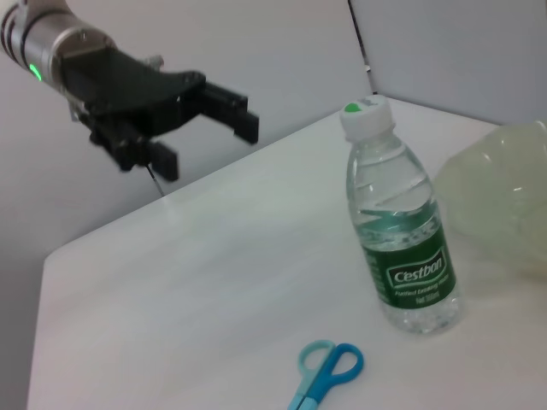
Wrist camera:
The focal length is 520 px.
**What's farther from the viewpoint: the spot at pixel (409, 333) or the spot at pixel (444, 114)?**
spot at pixel (444, 114)

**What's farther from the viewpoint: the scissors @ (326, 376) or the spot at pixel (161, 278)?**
spot at pixel (161, 278)

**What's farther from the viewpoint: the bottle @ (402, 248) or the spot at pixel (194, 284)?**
spot at pixel (194, 284)

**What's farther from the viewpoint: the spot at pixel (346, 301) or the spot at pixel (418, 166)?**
spot at pixel (346, 301)

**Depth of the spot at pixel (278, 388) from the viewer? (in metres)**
0.395

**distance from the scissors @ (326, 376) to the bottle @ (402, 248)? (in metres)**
0.111

